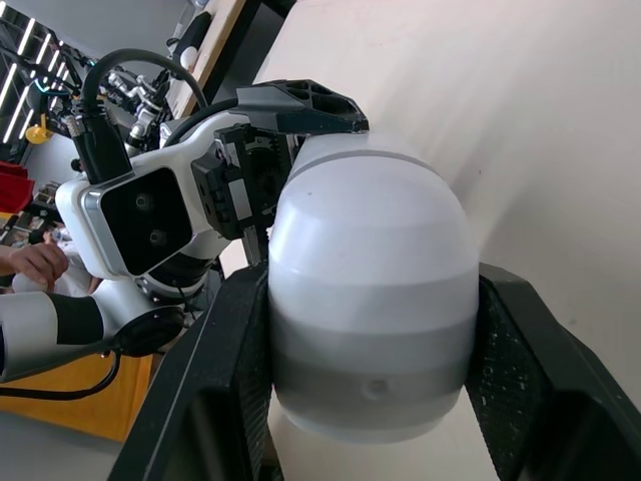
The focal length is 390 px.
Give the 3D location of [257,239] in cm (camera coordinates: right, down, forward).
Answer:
(-3.1, -0.1, 18.9)

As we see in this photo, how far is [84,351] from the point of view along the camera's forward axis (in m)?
0.351

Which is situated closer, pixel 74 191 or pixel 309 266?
pixel 309 266

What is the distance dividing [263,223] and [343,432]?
0.125 meters

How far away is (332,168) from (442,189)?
0.078 feet

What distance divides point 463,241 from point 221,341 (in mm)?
48

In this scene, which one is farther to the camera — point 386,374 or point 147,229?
point 147,229

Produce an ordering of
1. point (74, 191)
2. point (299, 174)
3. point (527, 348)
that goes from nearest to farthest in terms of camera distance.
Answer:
point (527, 348) → point (299, 174) → point (74, 191)

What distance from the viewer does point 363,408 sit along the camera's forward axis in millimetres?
73

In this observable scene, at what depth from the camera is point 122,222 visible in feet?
0.553

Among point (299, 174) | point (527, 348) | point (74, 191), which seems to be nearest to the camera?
point (527, 348)

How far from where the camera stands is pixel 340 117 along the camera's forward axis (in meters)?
0.121

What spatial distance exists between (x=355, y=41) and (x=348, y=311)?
18.79 inches

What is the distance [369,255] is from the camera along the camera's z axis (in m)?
0.069

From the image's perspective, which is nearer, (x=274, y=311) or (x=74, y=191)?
(x=274, y=311)

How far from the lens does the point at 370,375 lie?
71 millimetres

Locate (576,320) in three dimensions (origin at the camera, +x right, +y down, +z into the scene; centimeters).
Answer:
(10.2, 3.2, 15.6)

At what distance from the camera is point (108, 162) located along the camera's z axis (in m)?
0.168

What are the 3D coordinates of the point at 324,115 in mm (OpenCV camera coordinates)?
(0, -40, 124)

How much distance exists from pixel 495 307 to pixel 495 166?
0.543 ft

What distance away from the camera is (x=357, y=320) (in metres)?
0.068

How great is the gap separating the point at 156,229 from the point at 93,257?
0.096 feet

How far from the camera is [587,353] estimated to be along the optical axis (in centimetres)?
6.1
